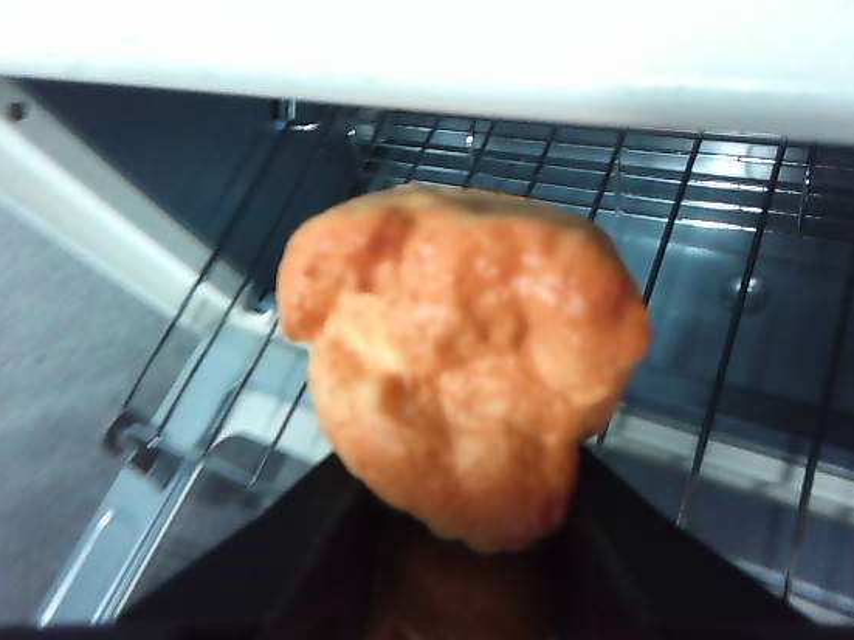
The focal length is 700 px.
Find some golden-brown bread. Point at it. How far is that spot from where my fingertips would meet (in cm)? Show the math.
Where the fingertips would meet: pixel (461, 435), depth ≈ 12.3 cm
Golden-brown bread: pixel (471, 320), depth ≈ 8.3 cm
Ahead = object depth - fingertip depth = 8.3 - 12.3 = -4.0 cm
Right of the fingertips ≈ 0.1 cm
Down from the fingertips ≈ -2.3 cm
Straight-line distance = √(ahead² + right² + down²) = √((-4.0)² + 0.1² + (-2.3)²) = 4.6 cm
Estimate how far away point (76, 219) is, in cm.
23.5
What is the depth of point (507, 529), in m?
0.082
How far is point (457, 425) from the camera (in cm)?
8.1
